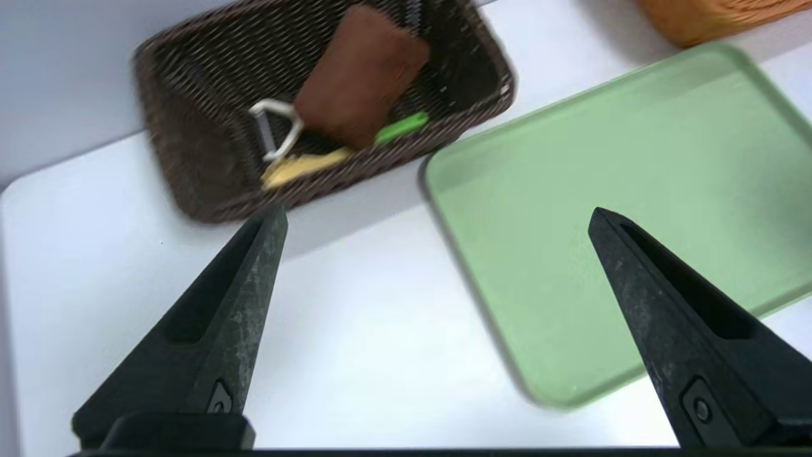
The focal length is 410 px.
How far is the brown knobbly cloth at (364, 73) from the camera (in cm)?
37.9
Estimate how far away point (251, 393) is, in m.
0.363
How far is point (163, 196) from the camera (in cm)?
43.4
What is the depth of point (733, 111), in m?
0.431
